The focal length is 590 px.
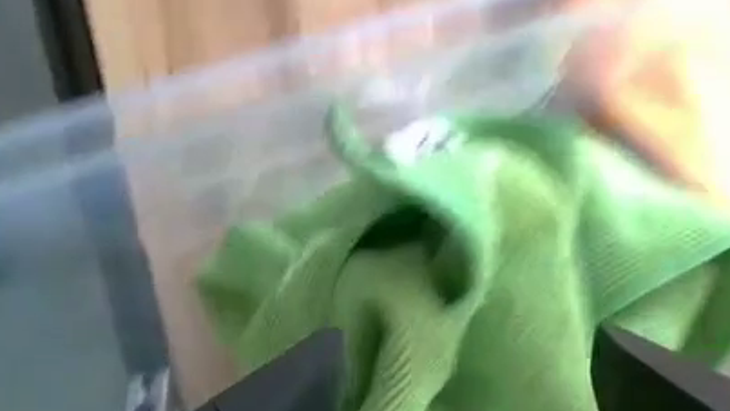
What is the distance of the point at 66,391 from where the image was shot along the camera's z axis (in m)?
0.284

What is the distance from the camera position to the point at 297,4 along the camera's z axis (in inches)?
11.40

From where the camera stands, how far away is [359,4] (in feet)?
0.946

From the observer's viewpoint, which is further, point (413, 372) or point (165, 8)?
point (165, 8)

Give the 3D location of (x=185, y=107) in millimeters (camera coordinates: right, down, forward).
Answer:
(-83, -45, 289)

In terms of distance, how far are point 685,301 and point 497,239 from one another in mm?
73

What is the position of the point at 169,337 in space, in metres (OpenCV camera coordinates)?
(-0.092, 0.063, 0.284)

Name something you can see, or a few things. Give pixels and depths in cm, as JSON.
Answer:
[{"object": "green towel", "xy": [486, 315], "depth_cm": 15.8}]

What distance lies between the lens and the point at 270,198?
0.285m

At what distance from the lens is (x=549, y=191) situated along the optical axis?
0.529 ft

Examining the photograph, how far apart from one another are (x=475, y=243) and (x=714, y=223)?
87 millimetres

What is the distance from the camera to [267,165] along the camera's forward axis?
28.6cm

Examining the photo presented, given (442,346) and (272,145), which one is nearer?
(442,346)

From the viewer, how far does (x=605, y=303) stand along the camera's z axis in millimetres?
168

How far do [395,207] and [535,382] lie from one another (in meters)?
0.064

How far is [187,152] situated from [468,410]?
18.6cm

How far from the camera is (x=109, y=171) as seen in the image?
0.948 feet
